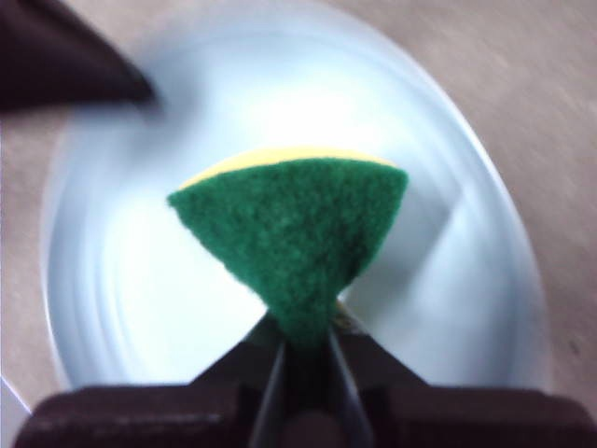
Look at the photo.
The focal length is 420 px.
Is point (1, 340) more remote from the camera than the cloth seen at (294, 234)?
Yes.

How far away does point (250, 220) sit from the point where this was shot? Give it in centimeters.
Roughly 11.1 cm.

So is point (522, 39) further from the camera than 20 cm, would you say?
Yes.

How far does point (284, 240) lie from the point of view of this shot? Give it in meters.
Roughly 0.109 m.

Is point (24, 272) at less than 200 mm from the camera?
No.

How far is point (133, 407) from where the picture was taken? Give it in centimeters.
Roughly 6.5 cm.

